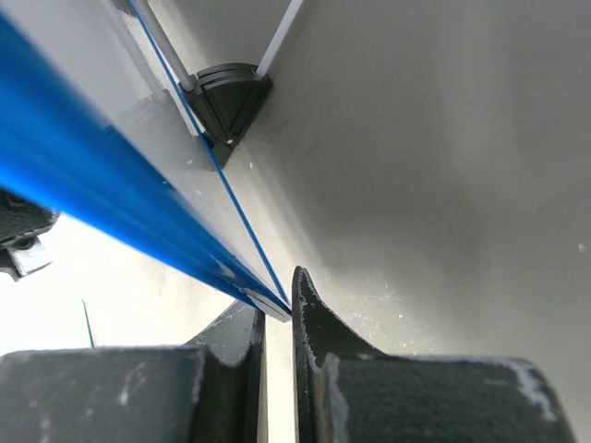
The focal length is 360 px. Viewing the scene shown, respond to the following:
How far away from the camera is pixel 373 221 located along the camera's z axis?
0.467 ft

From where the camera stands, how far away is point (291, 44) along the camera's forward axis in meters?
0.16

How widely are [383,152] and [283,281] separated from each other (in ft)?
0.29

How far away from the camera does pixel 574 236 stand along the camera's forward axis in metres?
0.10

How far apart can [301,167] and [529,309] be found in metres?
0.10

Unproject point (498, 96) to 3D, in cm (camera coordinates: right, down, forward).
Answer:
(5.8, -3.7, 10.3)

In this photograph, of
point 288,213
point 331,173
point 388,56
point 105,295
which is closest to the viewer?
point 388,56

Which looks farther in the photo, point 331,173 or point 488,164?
point 331,173

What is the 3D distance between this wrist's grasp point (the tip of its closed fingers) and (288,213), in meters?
0.04

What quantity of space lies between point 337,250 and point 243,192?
7.1cm

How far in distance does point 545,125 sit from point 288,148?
10.3cm

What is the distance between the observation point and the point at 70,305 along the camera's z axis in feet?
2.13

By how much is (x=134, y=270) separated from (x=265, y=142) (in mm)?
254

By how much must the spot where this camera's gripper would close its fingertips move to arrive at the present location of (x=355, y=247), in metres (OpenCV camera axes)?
(0.029, -0.010, 0.003)

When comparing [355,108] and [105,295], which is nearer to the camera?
[355,108]

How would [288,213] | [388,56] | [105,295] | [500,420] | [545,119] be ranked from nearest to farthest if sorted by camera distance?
1. [500,420]
2. [545,119]
3. [388,56]
4. [288,213]
5. [105,295]

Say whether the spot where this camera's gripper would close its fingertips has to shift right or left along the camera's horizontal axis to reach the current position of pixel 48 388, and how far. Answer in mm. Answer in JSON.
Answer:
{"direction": "left", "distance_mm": 17}

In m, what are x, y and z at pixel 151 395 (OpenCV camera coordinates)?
(-0.012, 0.014, 0.030)

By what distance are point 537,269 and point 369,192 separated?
6.1 centimetres

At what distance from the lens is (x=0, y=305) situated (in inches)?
30.13

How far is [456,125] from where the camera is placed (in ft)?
0.37

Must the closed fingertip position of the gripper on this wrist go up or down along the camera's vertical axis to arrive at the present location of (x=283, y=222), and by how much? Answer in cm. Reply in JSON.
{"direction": "up", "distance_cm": 2.1}

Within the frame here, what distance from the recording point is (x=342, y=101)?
14.4cm

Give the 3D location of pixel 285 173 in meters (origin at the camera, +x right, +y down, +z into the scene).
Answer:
(-0.005, -0.024, 0.175)

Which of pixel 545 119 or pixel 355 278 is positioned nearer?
pixel 545 119

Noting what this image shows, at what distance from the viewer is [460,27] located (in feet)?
0.35

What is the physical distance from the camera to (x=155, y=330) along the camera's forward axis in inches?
13.83
